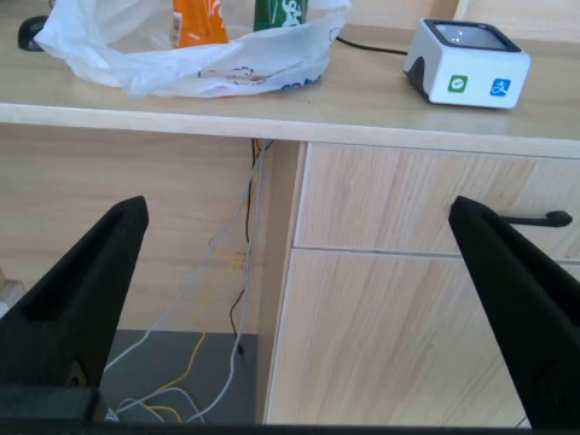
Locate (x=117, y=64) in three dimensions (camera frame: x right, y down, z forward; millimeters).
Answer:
(-137, -121, 307)

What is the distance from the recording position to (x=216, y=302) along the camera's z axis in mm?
1167

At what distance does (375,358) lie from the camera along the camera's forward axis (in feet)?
1.923

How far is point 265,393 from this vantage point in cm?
69.2

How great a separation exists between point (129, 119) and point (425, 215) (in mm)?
331

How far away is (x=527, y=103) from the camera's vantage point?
450 millimetres

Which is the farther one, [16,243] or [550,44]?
[16,243]

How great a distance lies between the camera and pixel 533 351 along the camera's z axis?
92 millimetres

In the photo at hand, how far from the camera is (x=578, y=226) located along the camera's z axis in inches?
18.58

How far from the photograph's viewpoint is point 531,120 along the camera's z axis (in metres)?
0.421

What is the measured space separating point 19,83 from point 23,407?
0.447m

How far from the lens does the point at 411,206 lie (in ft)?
1.449

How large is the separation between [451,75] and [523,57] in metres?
0.073

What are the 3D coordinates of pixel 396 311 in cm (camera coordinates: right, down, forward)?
(14.4, 12.8, 54.1)

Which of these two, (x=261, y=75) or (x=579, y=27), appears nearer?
(x=261, y=75)

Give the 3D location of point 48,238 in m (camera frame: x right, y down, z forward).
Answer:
(-0.651, 0.057, 1.027)

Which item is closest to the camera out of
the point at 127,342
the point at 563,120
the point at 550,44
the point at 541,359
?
the point at 541,359

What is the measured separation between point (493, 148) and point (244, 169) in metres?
0.591

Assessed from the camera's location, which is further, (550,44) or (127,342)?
(127,342)

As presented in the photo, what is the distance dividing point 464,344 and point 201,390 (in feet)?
2.622

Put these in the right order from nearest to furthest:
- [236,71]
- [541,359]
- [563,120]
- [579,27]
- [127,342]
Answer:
[541,359] → [236,71] → [563,120] → [579,27] → [127,342]

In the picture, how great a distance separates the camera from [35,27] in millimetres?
476

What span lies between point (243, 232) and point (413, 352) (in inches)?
21.25
